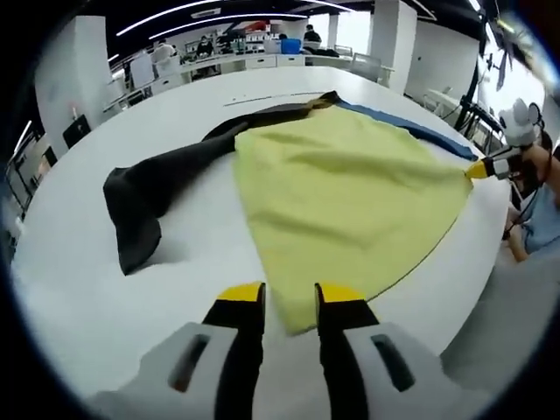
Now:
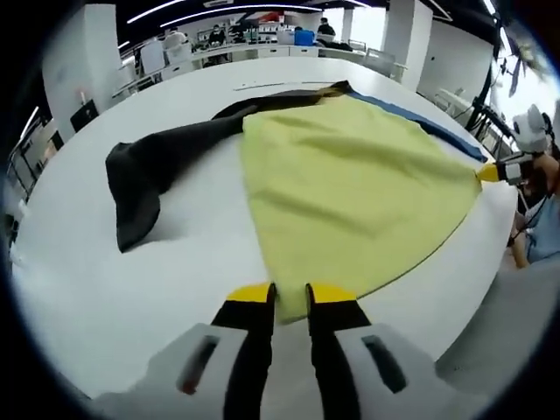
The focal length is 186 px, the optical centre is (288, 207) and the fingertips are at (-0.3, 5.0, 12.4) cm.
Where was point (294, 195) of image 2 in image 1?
[290, 215]
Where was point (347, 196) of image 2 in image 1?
[341, 213]
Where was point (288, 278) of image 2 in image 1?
[291, 294]
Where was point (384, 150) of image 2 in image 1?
[374, 161]
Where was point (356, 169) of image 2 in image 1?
[348, 184]
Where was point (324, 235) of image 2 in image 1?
[321, 252]
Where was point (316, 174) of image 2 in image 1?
[309, 193]
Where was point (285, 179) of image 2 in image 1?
[280, 199]
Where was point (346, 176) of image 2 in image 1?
[338, 192]
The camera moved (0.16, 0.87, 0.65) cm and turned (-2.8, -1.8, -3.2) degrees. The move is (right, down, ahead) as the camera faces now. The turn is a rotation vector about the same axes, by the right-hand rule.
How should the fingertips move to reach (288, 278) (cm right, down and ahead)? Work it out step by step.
Match in image 1: (291, 294)
Lens distortion: small
With the camera's turn undone = (291, 294) rotated by (2.8, 1.8, 3.2) degrees = (292, 283)
Parallax in y = 283 - 278 = 5 px, too small to triangulate
Depth: about 12.4 cm
Right of the camera: about 0.0 cm
Down from the camera: about 5.1 cm
Offset = (right, down, depth) - fingertips = (0.0, 5.1, 12.4) - (-0.3, 5.0, 12.4) = (0.3, 0.1, 0.0) cm
If I closed now, would that point be between the fingertips? yes
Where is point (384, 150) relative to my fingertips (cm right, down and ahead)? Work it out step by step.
Match in image 1: (374, 161)
Lens distortion: too large to triangulate
Depth: about 19.0 cm
Right of the camera: about 11.3 cm
Down from the camera: about -6.6 cm
Offset = (right, down, depth) - fingertips = (11.3, -6.6, 19.0) - (-0.3, 5.0, 12.4) = (11.6, -11.6, 6.6) cm
If I closed now, would that point be between the fingertips? no
